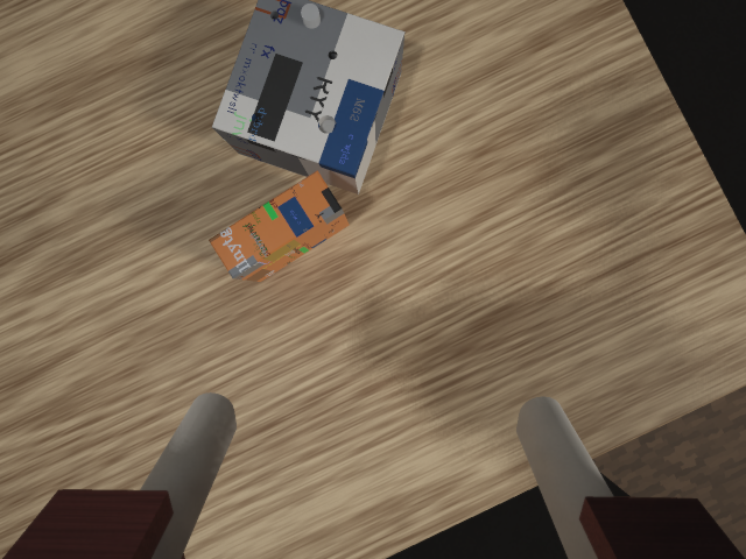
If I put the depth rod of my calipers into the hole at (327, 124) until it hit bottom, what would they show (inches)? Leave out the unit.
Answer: 0.2
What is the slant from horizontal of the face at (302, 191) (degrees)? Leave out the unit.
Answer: 0
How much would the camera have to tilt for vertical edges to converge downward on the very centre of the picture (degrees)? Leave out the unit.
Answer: 2
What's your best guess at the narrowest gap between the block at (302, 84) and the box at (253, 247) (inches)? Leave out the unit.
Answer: 0.2
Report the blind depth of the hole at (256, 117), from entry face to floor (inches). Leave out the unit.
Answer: 0.2
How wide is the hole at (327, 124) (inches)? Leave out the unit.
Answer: 0.4
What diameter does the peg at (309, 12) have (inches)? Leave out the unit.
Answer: 0.4
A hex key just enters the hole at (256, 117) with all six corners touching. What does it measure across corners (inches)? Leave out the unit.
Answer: 0.2
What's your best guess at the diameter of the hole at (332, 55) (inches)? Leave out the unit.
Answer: 0.2
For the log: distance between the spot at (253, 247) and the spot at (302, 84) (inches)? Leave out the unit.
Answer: 3.4
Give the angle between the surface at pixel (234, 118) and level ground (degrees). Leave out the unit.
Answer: 0
